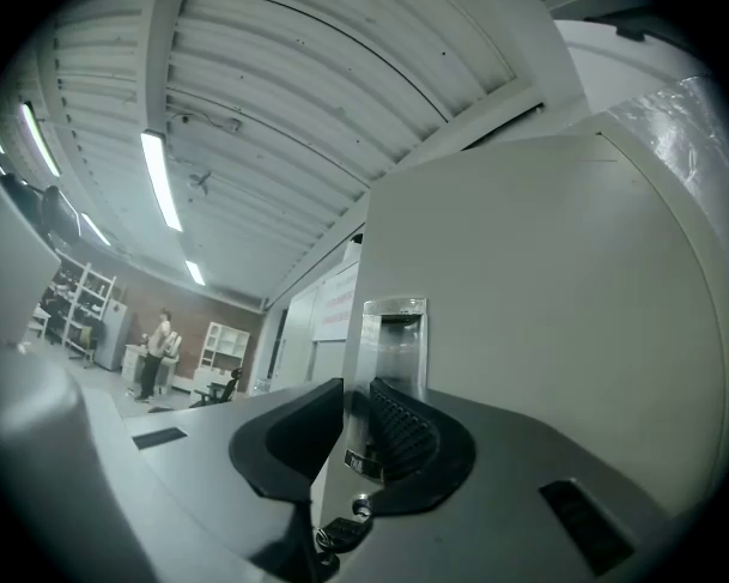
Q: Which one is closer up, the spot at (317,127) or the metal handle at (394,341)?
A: the metal handle at (394,341)
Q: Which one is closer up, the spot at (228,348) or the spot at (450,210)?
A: the spot at (450,210)
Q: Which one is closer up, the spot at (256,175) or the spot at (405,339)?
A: the spot at (405,339)
